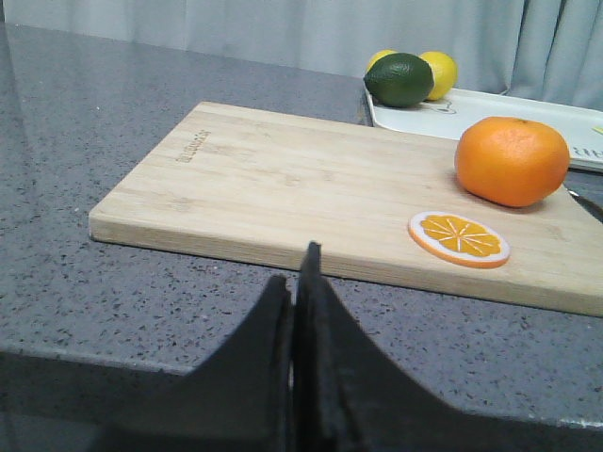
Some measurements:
Which is nearer in depth, pixel (237, 351) or the cutting board seen at (283, 188)? Reply in plain English. Of pixel (237, 351) and the cutting board seen at (283, 188), the lower depth value goes to pixel (237, 351).
Can you tell me which is farther away, pixel (538, 58) or pixel (396, 165)? Reply in plain English. Of pixel (538, 58) and pixel (396, 165), the one with the larger depth is pixel (538, 58).
Which is at a greater distance from the camera, pixel (315, 390) or pixel (438, 39)? Reply in plain English. Between pixel (315, 390) and pixel (438, 39), the greater distance from the camera belongs to pixel (438, 39).
How much distance lies between pixel (396, 165) and the cutting board seen at (283, 188), point to point, in m? Round it. Reply in plain English. The vector from pixel (396, 165) to the cutting board seen at (283, 188) has a length of 0.11 meters.
Let me know the depth of pixel (479, 32). [m] Round it. Reply in plain English. The depth of pixel (479, 32) is 0.72 meters.
